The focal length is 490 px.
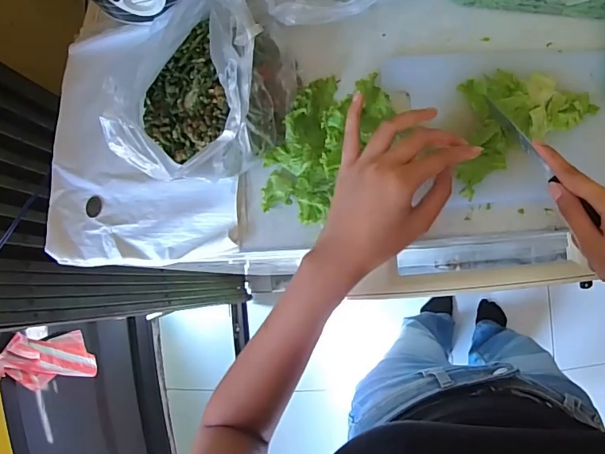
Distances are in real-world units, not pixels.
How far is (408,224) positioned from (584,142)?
0.616 ft

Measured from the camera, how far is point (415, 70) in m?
0.434

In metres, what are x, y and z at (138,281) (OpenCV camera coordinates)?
(-0.305, 0.098, 0.856)

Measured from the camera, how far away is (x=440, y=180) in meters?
0.368

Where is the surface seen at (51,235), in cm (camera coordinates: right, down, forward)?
(-28.7, 1.2, 49.8)

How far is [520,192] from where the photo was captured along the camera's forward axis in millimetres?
402

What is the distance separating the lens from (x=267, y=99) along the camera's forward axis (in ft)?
1.382

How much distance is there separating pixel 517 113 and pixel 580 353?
1054 mm

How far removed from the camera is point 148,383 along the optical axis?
133.6 cm

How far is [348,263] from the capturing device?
364mm

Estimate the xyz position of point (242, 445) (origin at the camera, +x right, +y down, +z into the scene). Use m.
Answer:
(-0.058, 0.173, 0.368)

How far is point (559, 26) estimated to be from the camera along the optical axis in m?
0.405

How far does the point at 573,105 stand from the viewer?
14.79 inches

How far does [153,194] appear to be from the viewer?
479 mm
